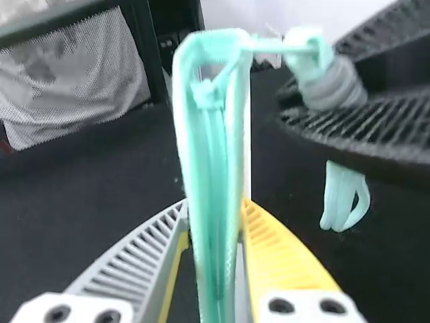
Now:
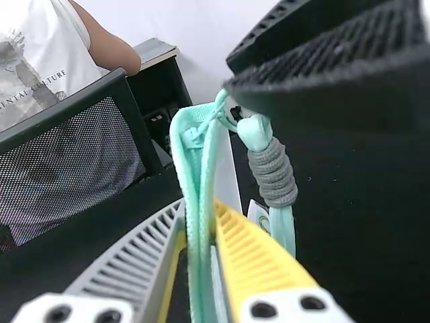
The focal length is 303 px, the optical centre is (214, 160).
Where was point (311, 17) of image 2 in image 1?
moved
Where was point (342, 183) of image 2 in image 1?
hidden
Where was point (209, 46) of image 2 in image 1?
out of view
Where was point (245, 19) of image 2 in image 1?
out of view
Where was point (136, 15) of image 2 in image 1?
out of view
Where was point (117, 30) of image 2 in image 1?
out of view
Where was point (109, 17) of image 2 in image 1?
out of view
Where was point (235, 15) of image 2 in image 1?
out of view
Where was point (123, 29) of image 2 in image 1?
out of view
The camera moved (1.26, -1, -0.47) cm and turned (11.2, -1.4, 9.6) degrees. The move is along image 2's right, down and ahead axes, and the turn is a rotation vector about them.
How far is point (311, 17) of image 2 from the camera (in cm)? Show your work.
In image 1: it moved, so can't triangulate
Depth by eye: about 10.5 cm
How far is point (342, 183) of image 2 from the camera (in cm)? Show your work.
In image 1: hidden, so can't triangulate
Depth by eye: about 38.6 cm
